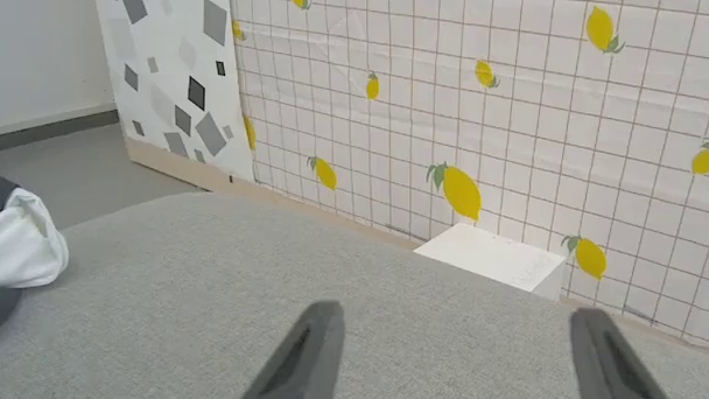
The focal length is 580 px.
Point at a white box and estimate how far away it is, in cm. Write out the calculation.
Location: (468, 247)
Edges: (436, 237), (559, 279)
Apparent size = sqrt((559 - 436)^2 + (279 - 237)^2) = 130 px
True size ≈ 23.5 cm
Distance = focal length * true size / apparent size = 580 * 23.5 / 130 = 104.8 cm
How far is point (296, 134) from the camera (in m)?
1.26
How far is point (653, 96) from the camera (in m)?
0.82
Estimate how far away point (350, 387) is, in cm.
34.1
